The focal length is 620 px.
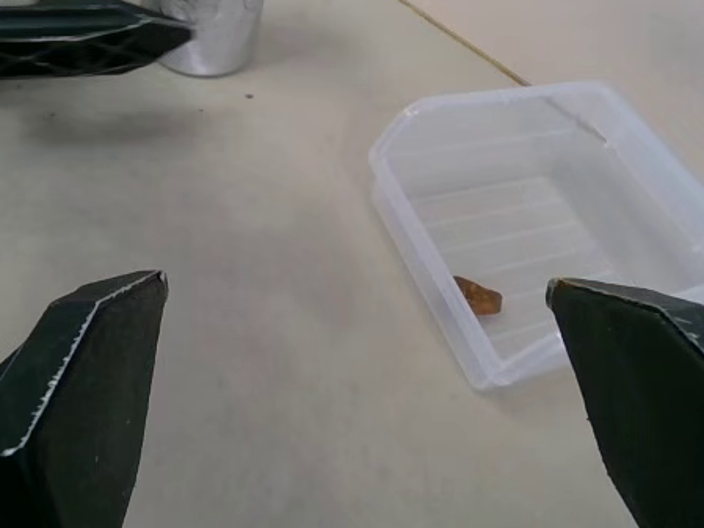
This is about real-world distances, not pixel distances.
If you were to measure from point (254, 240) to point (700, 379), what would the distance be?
0.192m

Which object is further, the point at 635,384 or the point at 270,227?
the point at 270,227

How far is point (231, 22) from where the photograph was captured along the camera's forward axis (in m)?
0.272

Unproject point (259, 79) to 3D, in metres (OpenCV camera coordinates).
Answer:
(-0.047, -0.093, 0.301)

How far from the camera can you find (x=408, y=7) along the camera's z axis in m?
0.373

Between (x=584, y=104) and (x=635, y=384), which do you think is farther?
(x=584, y=104)

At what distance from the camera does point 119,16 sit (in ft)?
0.692

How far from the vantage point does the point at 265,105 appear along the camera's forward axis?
0.291 meters

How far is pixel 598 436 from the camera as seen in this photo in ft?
0.305

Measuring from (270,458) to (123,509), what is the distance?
0.123 metres

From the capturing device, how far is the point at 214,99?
28.4 cm

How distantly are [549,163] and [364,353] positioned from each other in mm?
147

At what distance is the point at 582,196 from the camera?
30.5cm

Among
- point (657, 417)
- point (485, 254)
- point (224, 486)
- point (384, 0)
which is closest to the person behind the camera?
point (657, 417)

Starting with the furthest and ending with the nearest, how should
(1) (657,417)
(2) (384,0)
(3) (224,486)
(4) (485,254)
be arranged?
(2) (384,0)
(4) (485,254)
(3) (224,486)
(1) (657,417)

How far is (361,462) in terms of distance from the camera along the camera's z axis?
207mm

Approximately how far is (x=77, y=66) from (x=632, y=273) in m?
0.250

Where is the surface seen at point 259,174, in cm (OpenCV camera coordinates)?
(-4.1, -3.9, 26.4)

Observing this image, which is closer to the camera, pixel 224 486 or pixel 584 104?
pixel 224 486

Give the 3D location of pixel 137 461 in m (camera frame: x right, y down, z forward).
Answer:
(-0.030, 0.028, 0.086)

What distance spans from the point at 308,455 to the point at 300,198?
4.31 inches

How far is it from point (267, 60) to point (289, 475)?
0.685ft

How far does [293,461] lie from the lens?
20.0 cm
